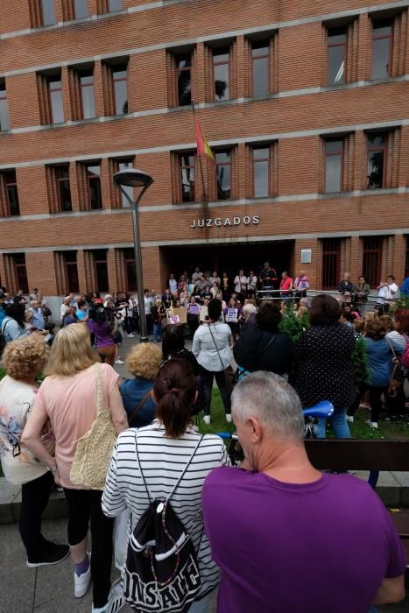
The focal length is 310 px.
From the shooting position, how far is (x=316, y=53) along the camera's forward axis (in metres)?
12.0

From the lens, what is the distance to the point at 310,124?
12570 millimetres

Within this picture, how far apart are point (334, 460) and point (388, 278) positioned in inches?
451

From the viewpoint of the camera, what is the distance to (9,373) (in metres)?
2.31

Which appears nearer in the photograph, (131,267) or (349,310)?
(349,310)

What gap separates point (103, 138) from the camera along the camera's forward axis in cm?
1442

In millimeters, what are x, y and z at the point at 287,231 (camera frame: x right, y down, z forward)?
(3534, -3181, 13359)

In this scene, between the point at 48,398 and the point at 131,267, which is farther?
the point at 131,267

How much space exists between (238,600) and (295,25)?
16.4 metres

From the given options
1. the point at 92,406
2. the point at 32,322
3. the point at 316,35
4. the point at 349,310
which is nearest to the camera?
the point at 92,406

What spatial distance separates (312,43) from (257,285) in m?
9.50

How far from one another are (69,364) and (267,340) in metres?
1.99

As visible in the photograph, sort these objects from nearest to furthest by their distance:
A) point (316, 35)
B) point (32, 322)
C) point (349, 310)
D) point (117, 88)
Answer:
point (349, 310) → point (32, 322) → point (316, 35) → point (117, 88)

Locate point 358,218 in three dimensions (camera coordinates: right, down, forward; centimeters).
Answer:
(626, -357, 1277)

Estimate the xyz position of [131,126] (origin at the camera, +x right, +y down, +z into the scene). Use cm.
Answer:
(-324, -803, 1403)

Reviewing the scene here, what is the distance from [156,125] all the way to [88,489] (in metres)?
14.9

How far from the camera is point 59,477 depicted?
2195 millimetres

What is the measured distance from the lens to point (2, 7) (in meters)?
14.5

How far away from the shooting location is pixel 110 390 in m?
2.07

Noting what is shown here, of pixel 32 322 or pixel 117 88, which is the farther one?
pixel 117 88

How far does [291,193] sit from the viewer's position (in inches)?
516

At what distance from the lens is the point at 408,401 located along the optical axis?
15.8 ft

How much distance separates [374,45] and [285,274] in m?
9.31
